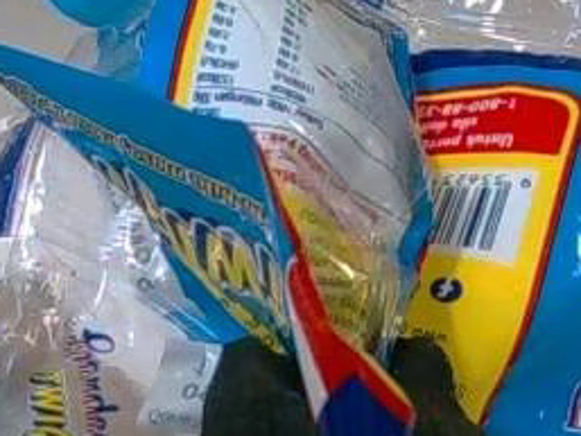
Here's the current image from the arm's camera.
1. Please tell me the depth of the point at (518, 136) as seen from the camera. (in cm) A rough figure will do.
13 cm
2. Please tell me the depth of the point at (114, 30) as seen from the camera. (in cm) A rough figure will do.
13 cm
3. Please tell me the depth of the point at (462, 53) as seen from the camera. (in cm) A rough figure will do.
14 cm
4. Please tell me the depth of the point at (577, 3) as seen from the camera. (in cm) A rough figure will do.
14 cm
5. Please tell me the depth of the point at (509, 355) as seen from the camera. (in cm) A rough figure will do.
12 cm
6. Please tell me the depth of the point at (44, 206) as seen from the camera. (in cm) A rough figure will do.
12 cm
